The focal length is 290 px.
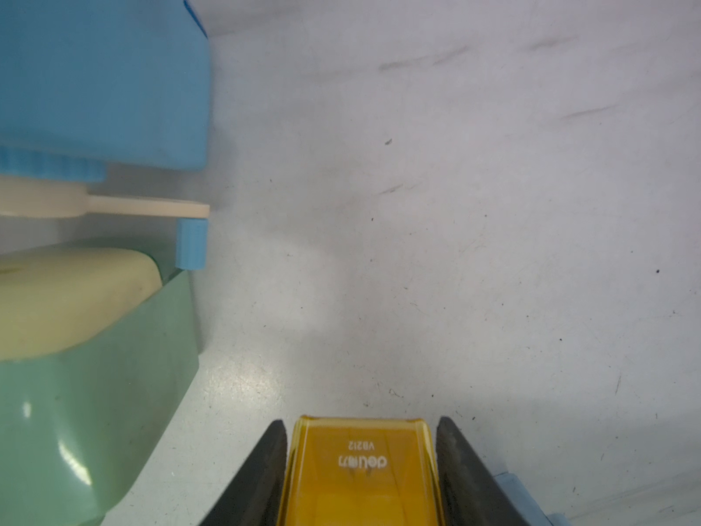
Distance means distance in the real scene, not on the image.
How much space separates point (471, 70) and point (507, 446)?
222mm

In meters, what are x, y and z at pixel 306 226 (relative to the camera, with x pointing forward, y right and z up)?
(0.147, -0.022, 0.017)

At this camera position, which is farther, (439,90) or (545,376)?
(545,376)

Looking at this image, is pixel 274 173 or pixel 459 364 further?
pixel 459 364

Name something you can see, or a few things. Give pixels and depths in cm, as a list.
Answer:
- yellow translucent tray (361, 473): 7.3 cm

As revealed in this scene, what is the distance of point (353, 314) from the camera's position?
16.2 centimetres

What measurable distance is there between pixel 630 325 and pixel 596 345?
27 mm

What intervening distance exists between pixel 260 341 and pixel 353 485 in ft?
0.322

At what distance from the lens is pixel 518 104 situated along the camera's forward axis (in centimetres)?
15.1

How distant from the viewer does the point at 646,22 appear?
15.2cm

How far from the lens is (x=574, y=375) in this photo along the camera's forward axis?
0.200m

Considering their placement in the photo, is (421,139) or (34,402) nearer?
(34,402)

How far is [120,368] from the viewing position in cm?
8.4

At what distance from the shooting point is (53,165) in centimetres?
6.8

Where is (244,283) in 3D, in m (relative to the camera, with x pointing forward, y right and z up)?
(0.148, -0.053, -0.010)

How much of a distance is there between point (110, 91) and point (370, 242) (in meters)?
0.112

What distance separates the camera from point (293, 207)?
0.144 meters

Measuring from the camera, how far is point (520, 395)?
0.196 meters
